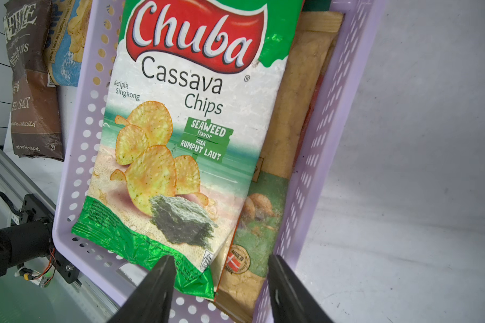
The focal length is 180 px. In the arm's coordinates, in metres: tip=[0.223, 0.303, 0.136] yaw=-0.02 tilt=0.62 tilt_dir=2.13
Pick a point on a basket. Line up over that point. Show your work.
Basket: pixel (95, 260)
Going straight down, the gripper lands at: (252, 225)
Gap right in the picture ≈ -0.170 m
Gap up in the picture ≈ -0.049 m
Picture right, in the arm's axes = (cos(yaw), sin(yaw)) = (cos(-0.02), sin(-0.02)) = (1.000, -0.020)
Picture up, in the arm's axes = (-sin(yaw), cos(yaw)) = (0.020, 1.000)
Move = gap right × picture right + gap up × picture up = -0.170 × (1.000, -0.020) + (-0.049) × (0.020, 1.000) = (-0.171, -0.046) m
Target = tip + move = (0.223, 0.303) + (-0.171, -0.046) = (0.052, 0.257) m
Length of the move = √((-0.171)² + (-0.046)²) = 0.177 m
Lined up before moving (within 0.02 m)? 0.177 ≥ 0.02, so no
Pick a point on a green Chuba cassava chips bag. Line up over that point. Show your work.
Green Chuba cassava chips bag: pixel (201, 53)
Going straight down, the gripper lands at: (252, 225)
Gap right in the picture ≈ -0.037 m
Gap up in the picture ≈ 0.140 m
Picture right, in the arm's axes = (cos(yaw), sin(yaw)) = (cos(-0.02), sin(-0.02)) = (1.000, -0.020)
Picture up, in the arm's axes = (-sin(yaw), cos(yaw)) = (0.020, 1.000)
Move = gap right × picture right + gap up × picture up = -0.037 × (1.000, -0.020) + 0.140 × (0.020, 1.000) = (-0.034, 0.141) m
Target = tip + move = (0.223, 0.303) + (-0.034, 0.141) = (0.189, 0.444) m
Length of the move = √((-0.034)² + 0.141²) = 0.145 m
Lined up before moving (within 0.02 m)? 0.145 ≥ 0.02, so no
